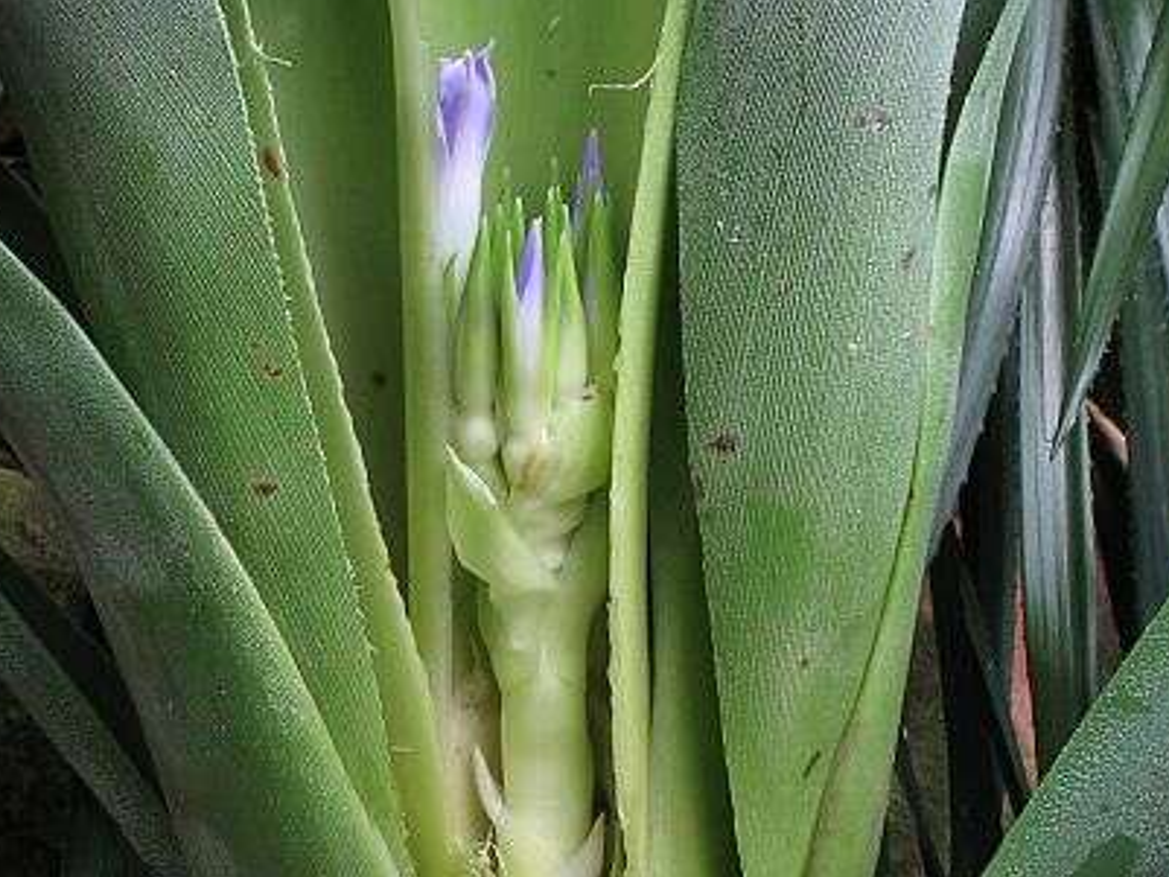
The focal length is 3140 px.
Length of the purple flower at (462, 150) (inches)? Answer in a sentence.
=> Lengthwise, the purple flower at (462, 150) comes in at around 1 in.
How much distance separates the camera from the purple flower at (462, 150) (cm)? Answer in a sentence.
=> The distance from the camera to the purple flower at (462, 150) is 34 cm.
